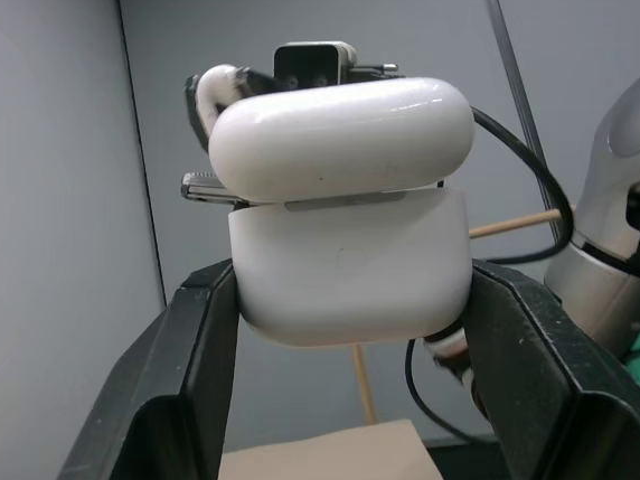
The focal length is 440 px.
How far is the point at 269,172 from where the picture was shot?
0.081 metres

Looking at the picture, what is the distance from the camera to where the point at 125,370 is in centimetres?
6.3

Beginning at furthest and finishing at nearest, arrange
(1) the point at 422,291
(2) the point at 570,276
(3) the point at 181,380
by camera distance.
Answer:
(2) the point at 570,276 → (1) the point at 422,291 → (3) the point at 181,380

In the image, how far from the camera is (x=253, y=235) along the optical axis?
89mm

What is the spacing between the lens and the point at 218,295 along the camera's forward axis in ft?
0.272

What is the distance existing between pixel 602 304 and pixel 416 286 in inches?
9.52

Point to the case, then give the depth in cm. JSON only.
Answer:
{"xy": [346, 260], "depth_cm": 8.9}

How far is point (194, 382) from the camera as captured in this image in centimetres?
6.2

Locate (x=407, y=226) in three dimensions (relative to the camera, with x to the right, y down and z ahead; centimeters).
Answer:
(1.7, -0.3, 8.8)

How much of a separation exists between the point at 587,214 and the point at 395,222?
0.800 ft

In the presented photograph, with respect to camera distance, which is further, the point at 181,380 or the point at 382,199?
the point at 382,199

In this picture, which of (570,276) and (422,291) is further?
(570,276)

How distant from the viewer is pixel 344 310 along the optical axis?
3.46 inches

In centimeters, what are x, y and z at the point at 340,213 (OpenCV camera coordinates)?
(0.4, -0.5, 8.8)

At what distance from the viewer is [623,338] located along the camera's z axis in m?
0.275

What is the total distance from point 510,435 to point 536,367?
1.6 centimetres

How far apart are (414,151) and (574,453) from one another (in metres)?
0.053

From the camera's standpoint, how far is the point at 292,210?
88mm
